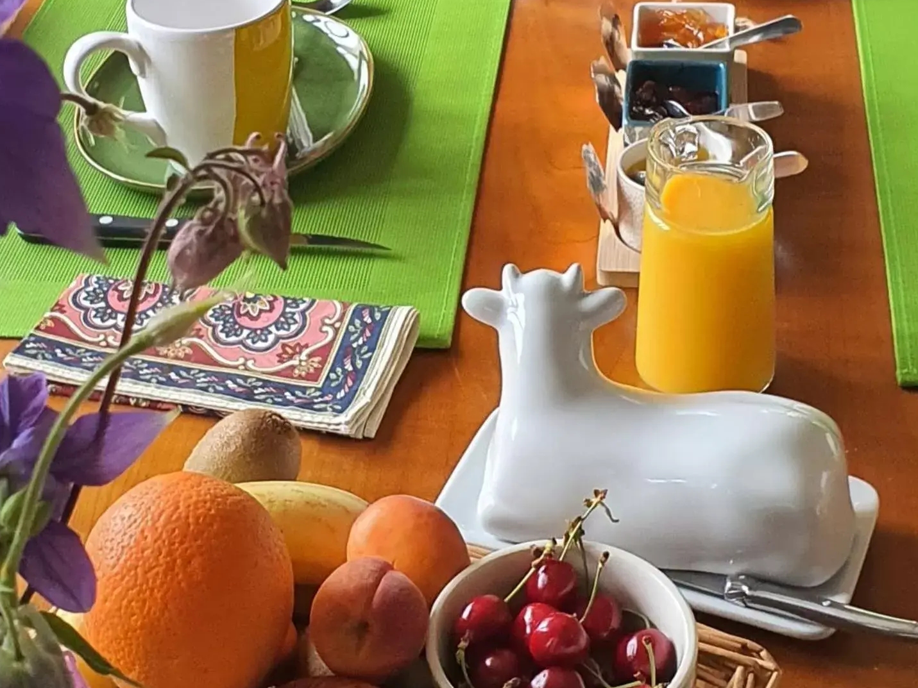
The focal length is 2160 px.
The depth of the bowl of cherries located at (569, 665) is 0.890 metres.
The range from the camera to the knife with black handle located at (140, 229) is 1.228 metres.
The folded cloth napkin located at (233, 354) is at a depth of 1.156 metres.
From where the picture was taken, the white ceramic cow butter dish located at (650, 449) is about 1.006 metres away.
